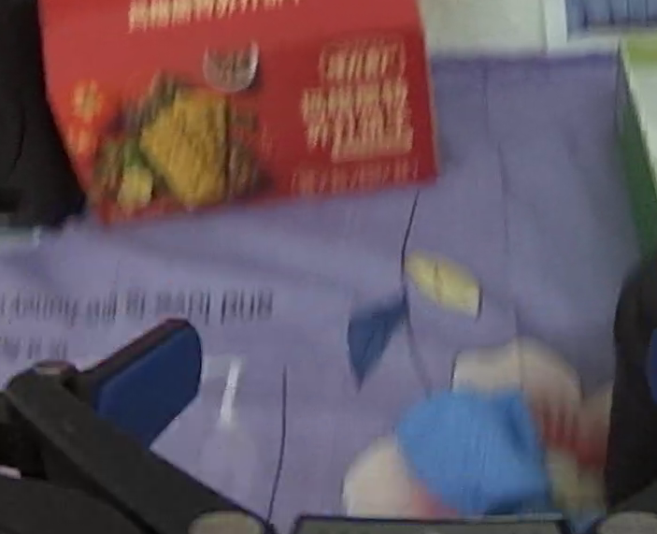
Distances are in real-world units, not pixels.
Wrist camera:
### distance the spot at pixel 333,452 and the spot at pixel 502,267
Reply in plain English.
The spot at pixel 333,452 and the spot at pixel 502,267 sit about 13.8 cm from each other.

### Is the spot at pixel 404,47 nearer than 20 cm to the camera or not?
No.

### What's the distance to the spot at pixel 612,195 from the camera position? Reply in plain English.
Looking through the camera, the spot at pixel 612,195 is about 39.5 cm away.

